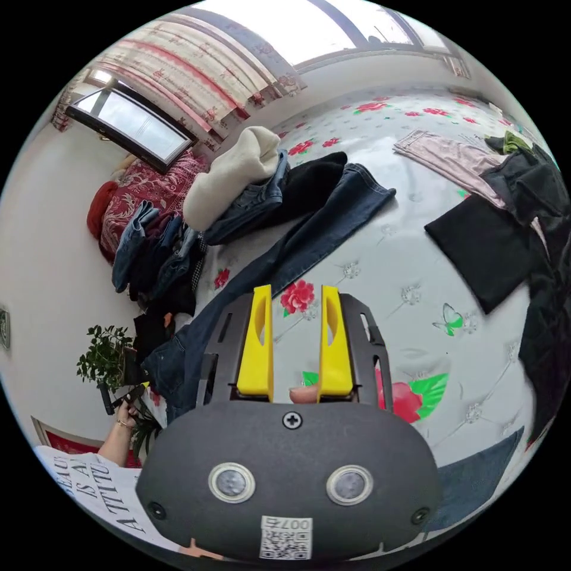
Between the surface at column 149, row 350 and the surface at column 197, row 206, the object deeper in the scene is the surface at column 149, row 350.
A straight line from the surface at column 384, row 249 to the surface at column 424, row 200 would be 6.2 inches long.
From the lens, the surface at column 300, row 190 is about 14.4 inches away.
In this image, the depth of the surface at column 435, row 322 is roughly 7.4 inches.
In this image, the depth of the surface at column 405, row 243 is roughly 9.9 inches.
The distance between the lens and the surface at column 424, row 200 is 9.7 inches.
